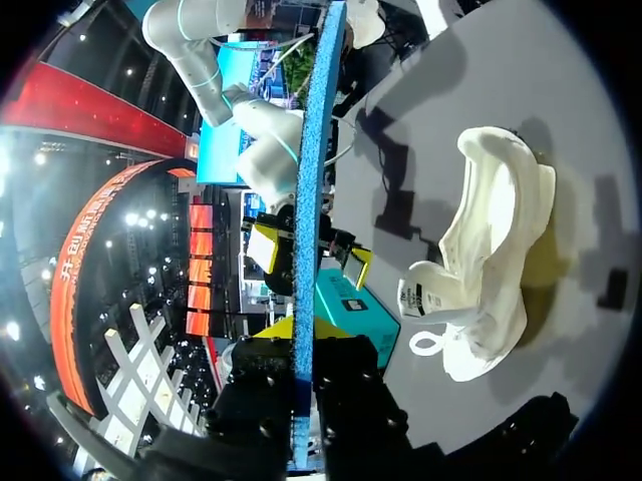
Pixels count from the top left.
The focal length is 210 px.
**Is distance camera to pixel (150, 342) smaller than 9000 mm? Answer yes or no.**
Yes

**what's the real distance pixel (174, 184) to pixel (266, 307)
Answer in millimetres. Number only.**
4865

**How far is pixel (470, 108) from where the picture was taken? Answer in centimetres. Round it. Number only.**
21

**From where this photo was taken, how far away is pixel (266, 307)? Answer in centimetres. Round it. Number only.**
642

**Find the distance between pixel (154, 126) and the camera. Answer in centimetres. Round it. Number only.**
349

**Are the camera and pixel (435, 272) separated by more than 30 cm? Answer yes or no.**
No

